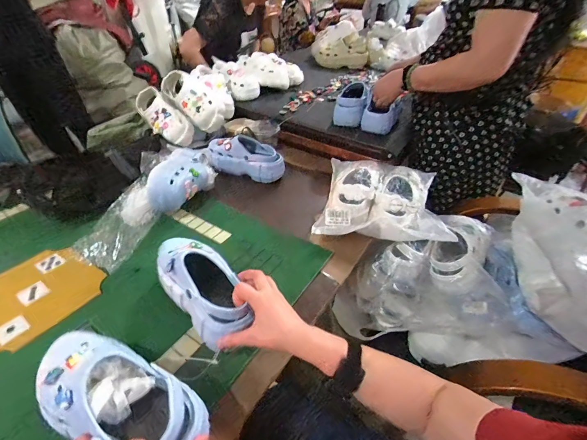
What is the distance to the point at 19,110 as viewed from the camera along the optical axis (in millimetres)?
1895

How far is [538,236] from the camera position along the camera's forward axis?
69.0cm

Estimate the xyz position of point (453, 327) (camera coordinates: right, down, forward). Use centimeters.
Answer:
(37.6, 25.4, 70.2)

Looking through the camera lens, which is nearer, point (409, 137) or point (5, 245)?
point (5, 245)

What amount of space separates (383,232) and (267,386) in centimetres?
42.7

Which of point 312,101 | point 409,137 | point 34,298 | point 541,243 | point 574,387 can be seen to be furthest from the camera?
point 312,101

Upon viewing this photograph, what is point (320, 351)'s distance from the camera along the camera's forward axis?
433 millimetres

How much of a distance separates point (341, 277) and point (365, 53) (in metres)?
1.55

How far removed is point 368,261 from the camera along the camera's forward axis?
0.78m

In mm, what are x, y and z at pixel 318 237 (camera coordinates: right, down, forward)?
(61, 42, 738)

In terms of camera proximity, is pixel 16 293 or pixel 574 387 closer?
pixel 574 387

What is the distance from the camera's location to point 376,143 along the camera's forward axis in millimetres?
1023

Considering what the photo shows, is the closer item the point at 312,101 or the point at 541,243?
the point at 541,243

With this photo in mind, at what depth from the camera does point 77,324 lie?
0.56m

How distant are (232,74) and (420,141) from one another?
78.0 centimetres

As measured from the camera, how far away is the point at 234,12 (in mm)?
1509

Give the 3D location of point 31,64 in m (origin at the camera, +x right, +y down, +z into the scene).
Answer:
(-1.544, -0.916, 1.759)

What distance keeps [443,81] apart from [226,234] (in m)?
0.83

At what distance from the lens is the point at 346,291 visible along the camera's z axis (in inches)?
32.25

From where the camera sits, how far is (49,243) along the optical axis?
28.34 inches

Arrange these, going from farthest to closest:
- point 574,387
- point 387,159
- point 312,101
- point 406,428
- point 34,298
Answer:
point 312,101 > point 387,159 > point 34,298 > point 574,387 > point 406,428

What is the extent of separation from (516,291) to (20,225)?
4.135 ft

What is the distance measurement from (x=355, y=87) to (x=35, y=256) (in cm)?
105.2
